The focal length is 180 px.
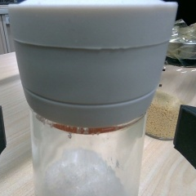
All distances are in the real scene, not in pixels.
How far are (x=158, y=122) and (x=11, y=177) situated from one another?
158 mm

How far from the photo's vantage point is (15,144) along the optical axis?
0.19m

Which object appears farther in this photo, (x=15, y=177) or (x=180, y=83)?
(x=180, y=83)

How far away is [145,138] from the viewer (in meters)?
0.21

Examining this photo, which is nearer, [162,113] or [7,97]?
[162,113]

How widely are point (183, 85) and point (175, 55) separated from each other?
0.099ft

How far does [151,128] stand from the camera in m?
0.21

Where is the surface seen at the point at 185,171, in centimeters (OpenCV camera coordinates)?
(8.1, 6.8, 17.6)

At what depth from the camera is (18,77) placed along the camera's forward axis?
355 mm

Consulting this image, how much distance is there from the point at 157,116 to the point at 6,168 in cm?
16.3

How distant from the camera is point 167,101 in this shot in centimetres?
18.8

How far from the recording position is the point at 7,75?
14.21 inches

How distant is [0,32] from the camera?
57.88 inches

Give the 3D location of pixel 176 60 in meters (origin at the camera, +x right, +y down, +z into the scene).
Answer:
(0.069, -0.034, 0.168)

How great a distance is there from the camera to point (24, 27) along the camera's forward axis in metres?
0.05

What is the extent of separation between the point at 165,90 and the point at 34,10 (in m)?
0.16
